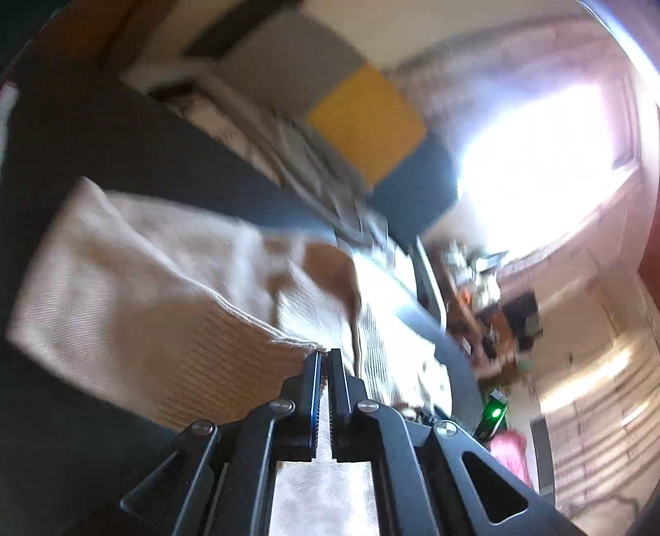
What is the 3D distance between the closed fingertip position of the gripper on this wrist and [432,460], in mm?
83

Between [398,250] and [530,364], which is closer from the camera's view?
[398,250]

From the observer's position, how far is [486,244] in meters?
1.570

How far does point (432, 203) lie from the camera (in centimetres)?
105.6

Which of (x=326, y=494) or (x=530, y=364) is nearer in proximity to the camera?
(x=326, y=494)

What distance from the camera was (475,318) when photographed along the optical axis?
155.2 centimetres

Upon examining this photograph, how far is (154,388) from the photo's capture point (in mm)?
139

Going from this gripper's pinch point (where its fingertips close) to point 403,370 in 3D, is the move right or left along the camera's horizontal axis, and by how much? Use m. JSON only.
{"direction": "right", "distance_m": 0.119}

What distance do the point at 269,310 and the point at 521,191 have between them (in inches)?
70.73

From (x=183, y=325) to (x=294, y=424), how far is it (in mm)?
136

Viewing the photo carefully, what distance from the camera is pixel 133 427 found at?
115 millimetres

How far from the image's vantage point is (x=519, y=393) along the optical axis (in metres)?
2.057

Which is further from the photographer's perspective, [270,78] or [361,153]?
[361,153]

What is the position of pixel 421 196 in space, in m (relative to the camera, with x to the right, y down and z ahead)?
(0.427, -0.394, 1.021)

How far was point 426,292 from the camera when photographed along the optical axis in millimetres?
1022

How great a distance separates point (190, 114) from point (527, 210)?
1.994 meters

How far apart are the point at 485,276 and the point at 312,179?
149.1 cm

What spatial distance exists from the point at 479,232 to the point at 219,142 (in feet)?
5.549

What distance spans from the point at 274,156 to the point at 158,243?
52.0cm

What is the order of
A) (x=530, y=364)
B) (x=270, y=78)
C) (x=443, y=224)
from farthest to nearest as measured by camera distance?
(x=530, y=364), (x=443, y=224), (x=270, y=78)

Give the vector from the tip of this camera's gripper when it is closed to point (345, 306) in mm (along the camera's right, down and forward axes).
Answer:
(26, -7, 195)

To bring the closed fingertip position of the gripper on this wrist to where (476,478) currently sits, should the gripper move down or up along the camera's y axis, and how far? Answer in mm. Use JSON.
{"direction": "down", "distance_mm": 18}

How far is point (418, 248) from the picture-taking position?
116.3cm

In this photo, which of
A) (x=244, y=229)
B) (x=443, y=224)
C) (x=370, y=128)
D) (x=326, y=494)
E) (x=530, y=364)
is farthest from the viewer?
(x=530, y=364)

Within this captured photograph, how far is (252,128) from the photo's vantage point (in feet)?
1.899

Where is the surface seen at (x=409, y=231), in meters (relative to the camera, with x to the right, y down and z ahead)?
(0.396, -0.252, 1.124)

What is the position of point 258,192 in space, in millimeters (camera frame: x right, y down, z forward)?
(-102, -141, 362)
